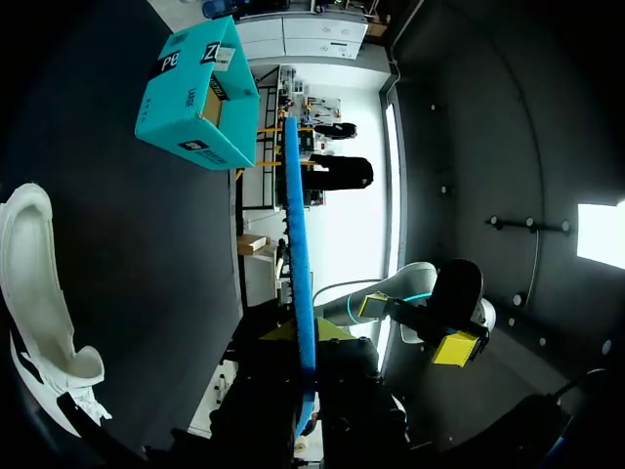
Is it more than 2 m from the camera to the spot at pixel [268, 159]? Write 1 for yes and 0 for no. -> 1
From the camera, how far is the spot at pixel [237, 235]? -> Around 2.91 m.
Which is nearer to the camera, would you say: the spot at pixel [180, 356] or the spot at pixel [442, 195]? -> The spot at pixel [180, 356].
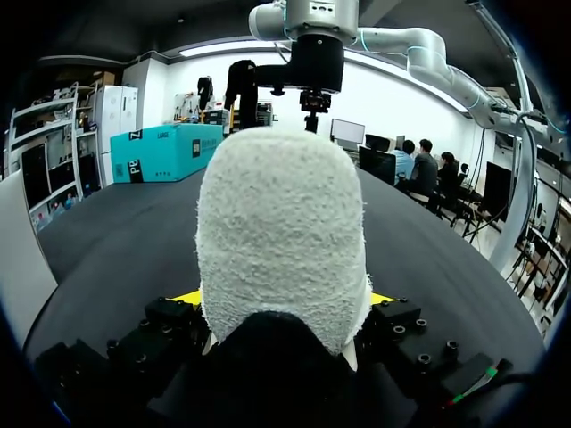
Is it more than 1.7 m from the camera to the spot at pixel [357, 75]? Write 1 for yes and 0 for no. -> 1
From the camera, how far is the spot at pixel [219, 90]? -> Around 2.64 m.
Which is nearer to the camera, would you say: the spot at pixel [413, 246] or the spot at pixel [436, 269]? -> The spot at pixel [436, 269].
